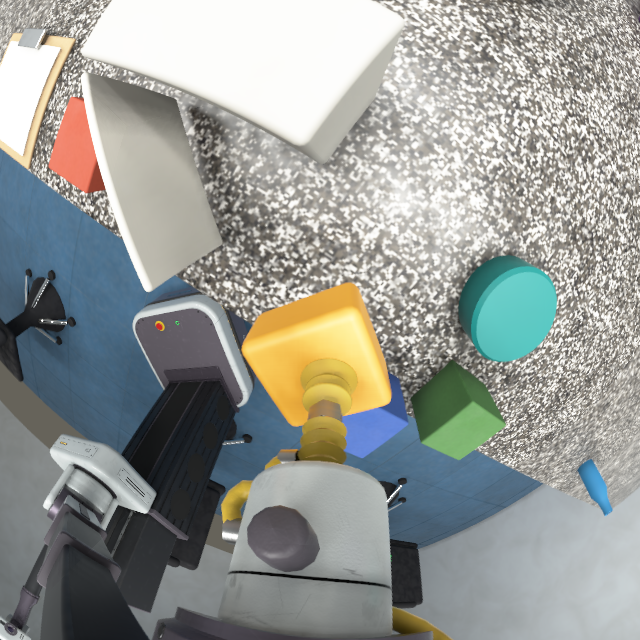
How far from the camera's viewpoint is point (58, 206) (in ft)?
3.552

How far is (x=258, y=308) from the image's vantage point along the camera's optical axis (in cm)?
36.0

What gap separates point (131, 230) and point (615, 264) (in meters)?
0.613

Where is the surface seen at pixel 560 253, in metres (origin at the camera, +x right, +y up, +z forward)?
(0.327, 0.090, 0.285)

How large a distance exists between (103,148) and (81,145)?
0.416 ft

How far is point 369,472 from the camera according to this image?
1.852 metres

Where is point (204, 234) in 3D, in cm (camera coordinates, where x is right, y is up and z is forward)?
(-11.7, 8.7, 26.6)

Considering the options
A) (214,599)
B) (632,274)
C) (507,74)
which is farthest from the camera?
(214,599)

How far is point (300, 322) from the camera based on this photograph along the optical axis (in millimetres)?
114

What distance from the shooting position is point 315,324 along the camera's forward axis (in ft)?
0.364

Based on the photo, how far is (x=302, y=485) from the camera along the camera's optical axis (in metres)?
0.058

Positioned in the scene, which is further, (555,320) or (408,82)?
(555,320)

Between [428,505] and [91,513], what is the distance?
8.524 ft

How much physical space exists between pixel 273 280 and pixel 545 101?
0.423 metres

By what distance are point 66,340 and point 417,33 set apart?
246.2 centimetres

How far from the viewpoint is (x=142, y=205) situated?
0.177 m

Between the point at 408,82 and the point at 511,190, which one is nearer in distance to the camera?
the point at 408,82

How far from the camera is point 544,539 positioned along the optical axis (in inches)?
61.87

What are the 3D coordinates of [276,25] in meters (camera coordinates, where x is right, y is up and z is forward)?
(-0.022, 0.152, 0.090)

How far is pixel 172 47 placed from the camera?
94mm

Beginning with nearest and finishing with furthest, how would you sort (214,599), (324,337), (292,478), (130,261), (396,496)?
(292,478)
(324,337)
(130,261)
(396,496)
(214,599)

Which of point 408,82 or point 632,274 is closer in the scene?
point 408,82

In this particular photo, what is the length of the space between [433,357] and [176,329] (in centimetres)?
103.9
